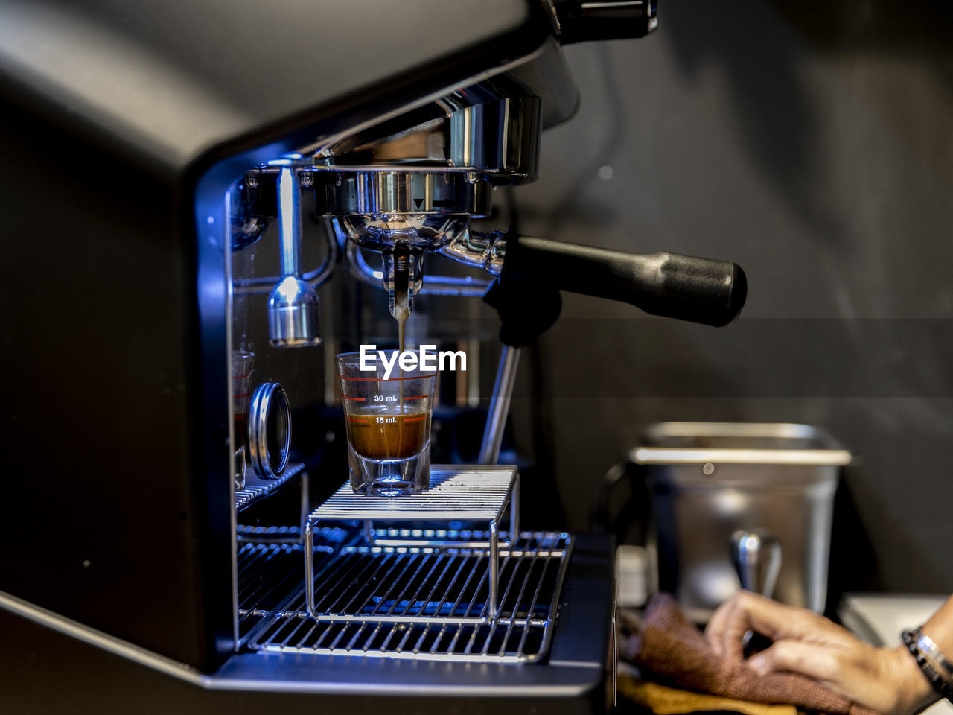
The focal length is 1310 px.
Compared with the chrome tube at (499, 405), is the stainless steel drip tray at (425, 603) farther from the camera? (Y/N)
N
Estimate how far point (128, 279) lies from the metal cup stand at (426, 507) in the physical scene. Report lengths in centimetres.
roughly 16.7cm
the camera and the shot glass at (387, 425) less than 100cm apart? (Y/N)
Y
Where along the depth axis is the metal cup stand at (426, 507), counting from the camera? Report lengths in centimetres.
roughly 59.3cm
